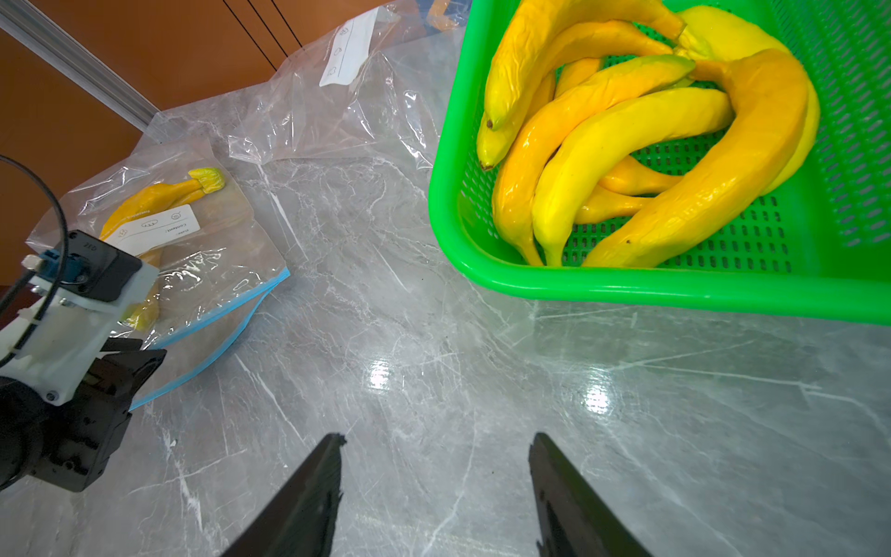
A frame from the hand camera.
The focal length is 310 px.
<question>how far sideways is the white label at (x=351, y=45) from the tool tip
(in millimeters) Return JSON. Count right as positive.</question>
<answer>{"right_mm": -93}</answer>
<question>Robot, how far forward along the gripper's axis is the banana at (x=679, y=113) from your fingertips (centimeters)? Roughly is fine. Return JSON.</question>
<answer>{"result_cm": 17}</answer>
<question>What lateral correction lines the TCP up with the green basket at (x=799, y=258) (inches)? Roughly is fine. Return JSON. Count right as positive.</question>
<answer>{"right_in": 9}</answer>
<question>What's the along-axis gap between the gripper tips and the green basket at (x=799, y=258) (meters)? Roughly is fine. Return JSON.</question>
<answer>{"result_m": 0.12}</answer>
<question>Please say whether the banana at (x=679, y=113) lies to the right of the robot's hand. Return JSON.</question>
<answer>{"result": true}</answer>
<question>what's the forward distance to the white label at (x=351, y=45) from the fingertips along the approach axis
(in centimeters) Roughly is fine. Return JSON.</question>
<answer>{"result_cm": 33}</answer>
